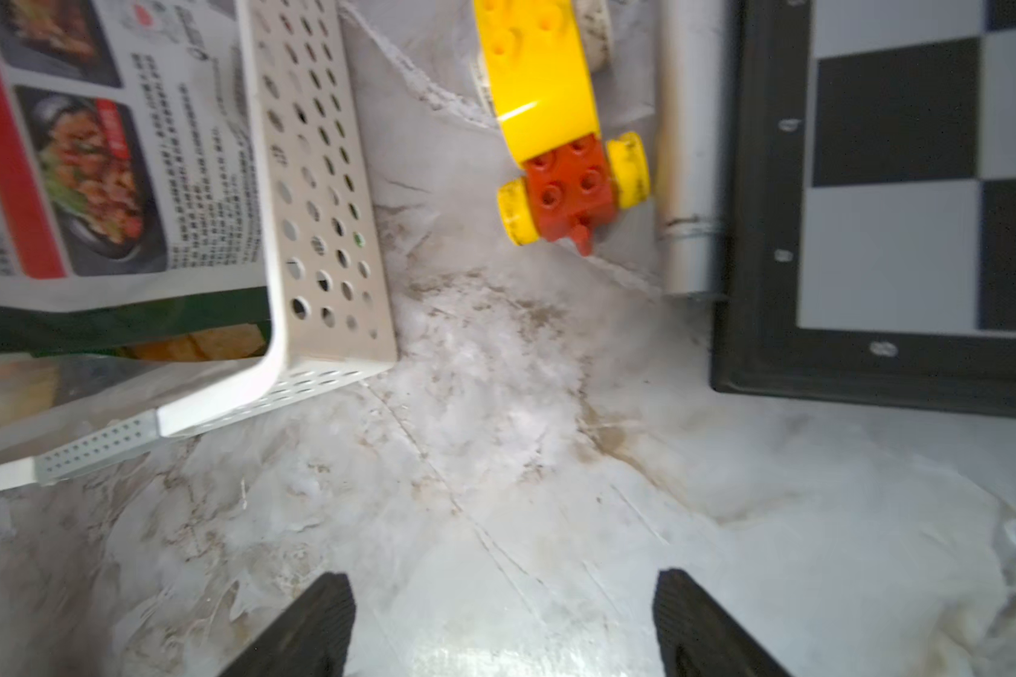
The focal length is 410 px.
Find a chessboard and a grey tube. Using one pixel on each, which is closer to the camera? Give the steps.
Chessboard: pixel (937, 188), depth: about 11.5 cm
Grey tube: pixel (687, 188), depth: about 14.8 cm
Comparison: 11.5 < 14.8
Closer to the camera: chessboard
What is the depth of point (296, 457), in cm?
23.3
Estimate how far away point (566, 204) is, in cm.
16.3
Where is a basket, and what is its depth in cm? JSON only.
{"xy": [322, 188], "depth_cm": 18.2}
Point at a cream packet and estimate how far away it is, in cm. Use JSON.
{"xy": [58, 157], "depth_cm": 10.6}
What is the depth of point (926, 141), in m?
0.117
